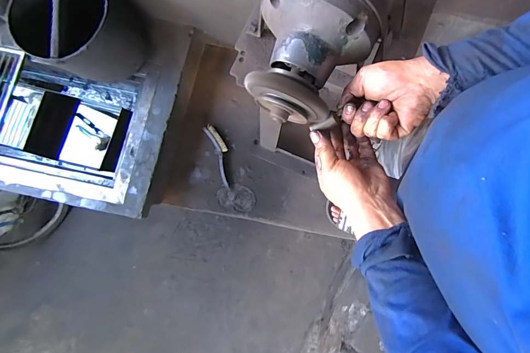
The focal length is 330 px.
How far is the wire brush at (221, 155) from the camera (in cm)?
132.5
